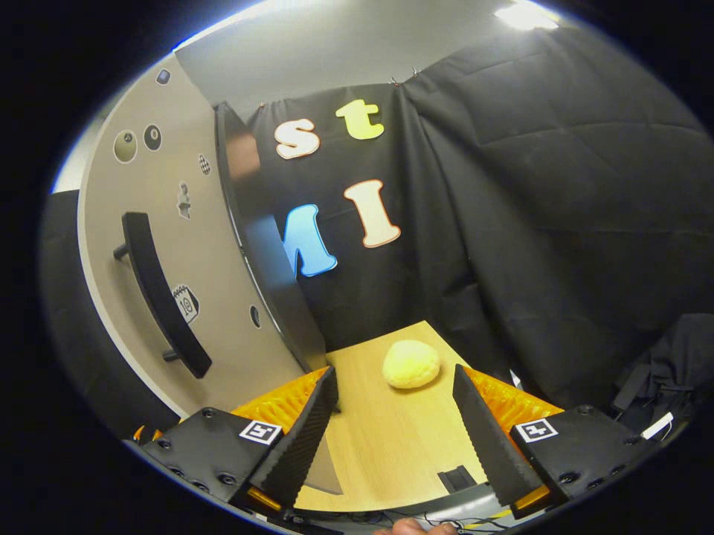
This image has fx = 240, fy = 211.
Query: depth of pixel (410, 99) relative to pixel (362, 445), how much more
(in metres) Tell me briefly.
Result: 0.413 m.
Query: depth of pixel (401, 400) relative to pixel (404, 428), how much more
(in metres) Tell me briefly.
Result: 0.097 m.
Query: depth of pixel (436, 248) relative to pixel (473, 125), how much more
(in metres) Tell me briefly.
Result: 0.304 m.
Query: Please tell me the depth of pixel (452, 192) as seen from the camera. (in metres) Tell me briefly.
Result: Close to 0.782 m.
